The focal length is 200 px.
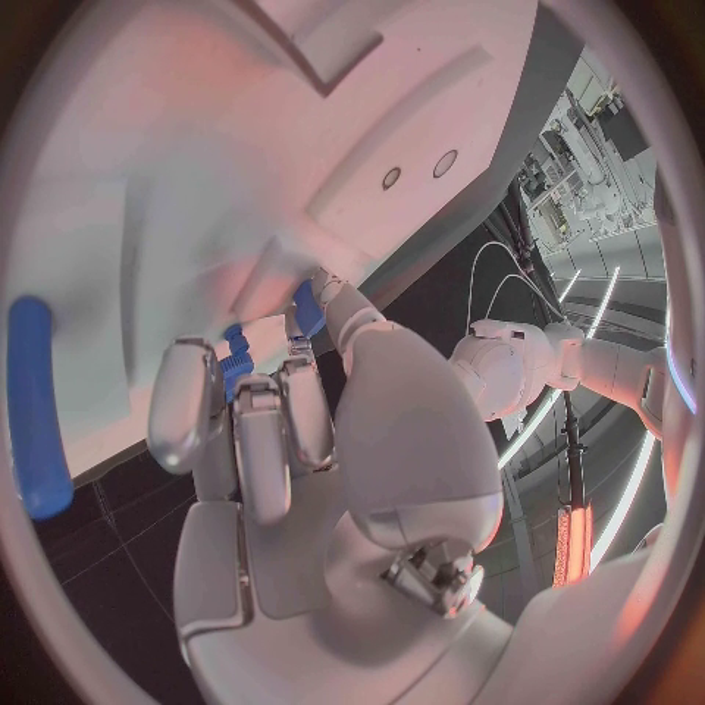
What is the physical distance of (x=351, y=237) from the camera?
4.78 inches

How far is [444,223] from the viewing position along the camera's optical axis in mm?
258

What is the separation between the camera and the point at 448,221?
260 millimetres

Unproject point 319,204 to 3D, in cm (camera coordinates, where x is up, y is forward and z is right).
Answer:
(5.6, 8.5, -1.3)

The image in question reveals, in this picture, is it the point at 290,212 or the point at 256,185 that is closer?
the point at 256,185

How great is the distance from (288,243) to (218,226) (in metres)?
0.04

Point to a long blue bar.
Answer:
(35,406)

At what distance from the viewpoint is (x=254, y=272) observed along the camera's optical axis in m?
0.10

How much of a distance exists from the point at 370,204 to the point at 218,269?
0.09 meters

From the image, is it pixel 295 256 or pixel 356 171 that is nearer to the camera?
pixel 356 171

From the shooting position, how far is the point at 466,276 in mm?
628

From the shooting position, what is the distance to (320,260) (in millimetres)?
129

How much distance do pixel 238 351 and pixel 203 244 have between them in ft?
0.26

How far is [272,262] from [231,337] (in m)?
0.06

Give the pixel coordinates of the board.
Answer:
[175, 178]

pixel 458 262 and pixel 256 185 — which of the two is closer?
pixel 256 185

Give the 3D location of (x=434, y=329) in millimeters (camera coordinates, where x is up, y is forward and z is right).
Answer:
(64, 669, 317)

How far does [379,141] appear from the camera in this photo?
0.221ft

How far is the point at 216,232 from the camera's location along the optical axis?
0.06m
